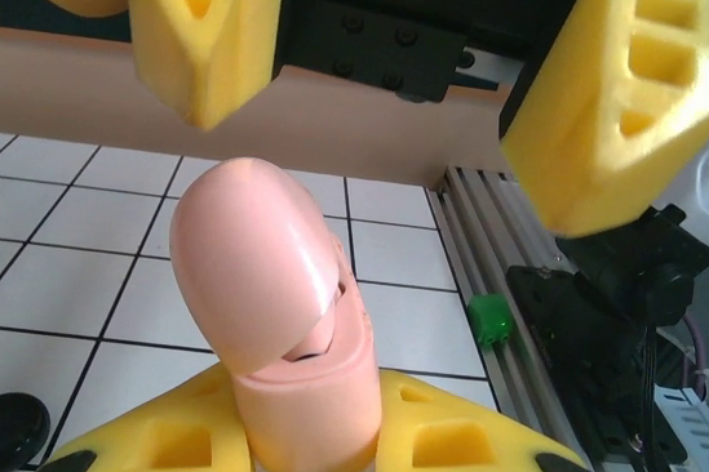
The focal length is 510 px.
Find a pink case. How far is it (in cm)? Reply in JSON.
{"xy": [278, 302], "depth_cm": 6.1}
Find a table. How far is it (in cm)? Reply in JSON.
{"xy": [45, 275], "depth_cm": 42.9}
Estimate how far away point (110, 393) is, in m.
0.345
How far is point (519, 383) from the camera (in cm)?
41.3
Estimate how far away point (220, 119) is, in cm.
9.6
